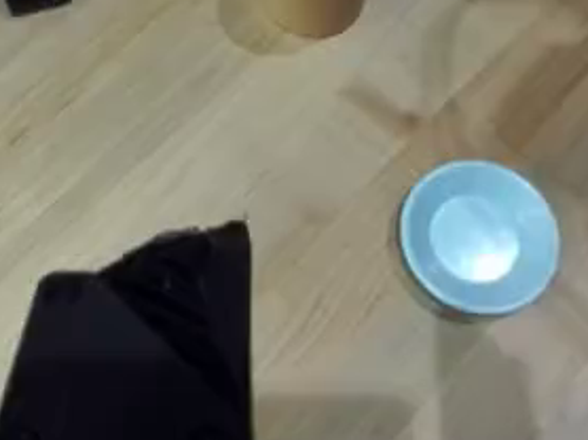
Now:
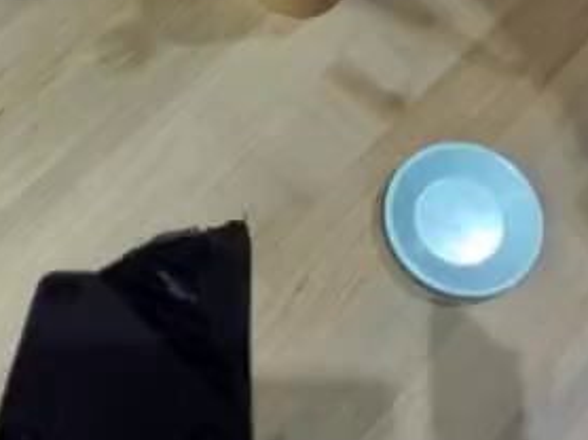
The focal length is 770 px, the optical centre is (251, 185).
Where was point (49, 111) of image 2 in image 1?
[69, 131]
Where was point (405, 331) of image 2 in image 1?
[421, 348]
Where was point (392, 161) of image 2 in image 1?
[408, 179]
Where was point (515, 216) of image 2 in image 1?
[530, 234]
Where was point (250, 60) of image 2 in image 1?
[266, 80]
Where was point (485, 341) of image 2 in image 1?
[502, 358]
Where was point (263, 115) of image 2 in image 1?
[279, 134]
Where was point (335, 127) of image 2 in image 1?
[350, 146]
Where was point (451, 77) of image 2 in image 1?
[465, 95]
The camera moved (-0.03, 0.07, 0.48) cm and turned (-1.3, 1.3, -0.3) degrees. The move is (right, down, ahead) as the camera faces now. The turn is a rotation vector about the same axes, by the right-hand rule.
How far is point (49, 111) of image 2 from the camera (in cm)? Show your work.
Same point in image 1: (69, 131)
Lens distortion: small
Without the rotation = (69, 131) rotated by (1.3, -1.3, 0.3) degrees = (50, 112)
Shift in x = 50 - 49 = 1 px, too small to triangulate
Depth by eye ≈ 39.2 cm
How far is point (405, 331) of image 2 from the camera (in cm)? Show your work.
Same point in image 1: (421, 348)
Lens distortion: small
Without the rotation = (421, 348) rotated by (1.3, -1.3, 0.3) degrees = (401, 330)
Shift in x = 401 - 405 = -4 px, too small to triangulate
Depth by eye ≈ 36.9 cm
